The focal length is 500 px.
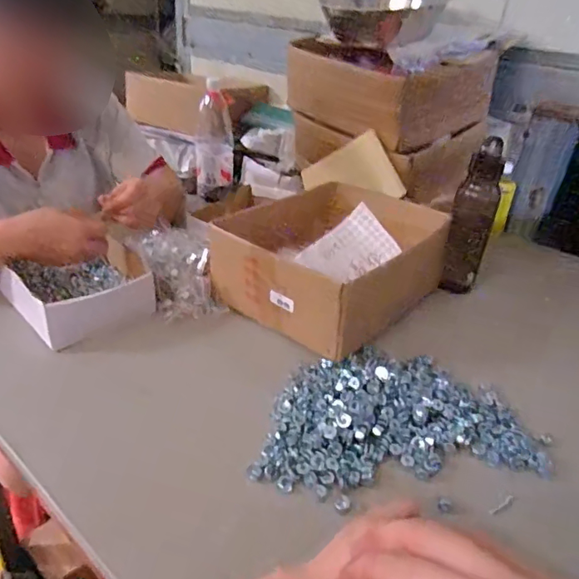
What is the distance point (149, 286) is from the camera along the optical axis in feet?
2.27

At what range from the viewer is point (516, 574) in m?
0.18

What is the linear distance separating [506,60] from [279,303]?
0.71 m

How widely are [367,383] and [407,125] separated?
0.45 metres

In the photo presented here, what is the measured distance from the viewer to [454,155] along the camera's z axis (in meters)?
0.90

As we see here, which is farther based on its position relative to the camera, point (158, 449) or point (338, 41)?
point (338, 41)

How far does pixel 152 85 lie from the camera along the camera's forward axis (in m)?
1.36

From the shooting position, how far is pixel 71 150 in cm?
91.5

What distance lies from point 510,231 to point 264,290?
65.2 cm

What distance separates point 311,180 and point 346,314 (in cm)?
43.5

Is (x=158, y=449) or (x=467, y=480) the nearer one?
(x=467, y=480)

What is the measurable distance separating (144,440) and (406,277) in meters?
0.46

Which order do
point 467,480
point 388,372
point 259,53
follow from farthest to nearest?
point 259,53 > point 388,372 > point 467,480

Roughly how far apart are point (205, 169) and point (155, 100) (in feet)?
1.16

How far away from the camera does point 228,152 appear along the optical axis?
117.4 centimetres

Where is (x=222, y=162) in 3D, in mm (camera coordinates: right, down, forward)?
(-158, -300, 1179)

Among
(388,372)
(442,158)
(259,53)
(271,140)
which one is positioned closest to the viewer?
(388,372)

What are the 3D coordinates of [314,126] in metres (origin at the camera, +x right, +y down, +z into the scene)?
(0.047, -0.301, 0.923)

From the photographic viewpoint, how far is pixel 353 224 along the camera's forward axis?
0.76 metres

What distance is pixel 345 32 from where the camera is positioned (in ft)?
2.99

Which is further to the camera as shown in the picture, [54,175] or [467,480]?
[54,175]

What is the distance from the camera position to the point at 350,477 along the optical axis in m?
0.50

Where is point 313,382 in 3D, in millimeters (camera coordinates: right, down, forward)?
(28, 111, 598)
